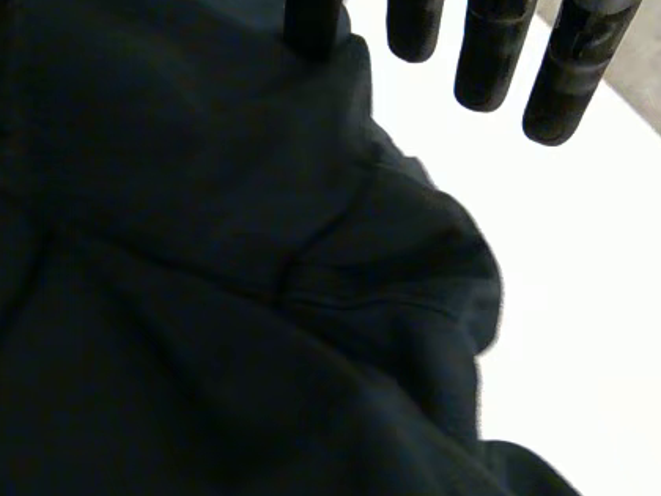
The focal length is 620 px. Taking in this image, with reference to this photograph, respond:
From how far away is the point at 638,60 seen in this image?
59.8 centimetres

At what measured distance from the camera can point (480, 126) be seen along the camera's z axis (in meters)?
0.36

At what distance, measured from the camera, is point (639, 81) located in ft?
1.97

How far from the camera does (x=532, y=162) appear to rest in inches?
14.38

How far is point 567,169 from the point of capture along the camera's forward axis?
389 mm

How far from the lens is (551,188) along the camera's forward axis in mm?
358
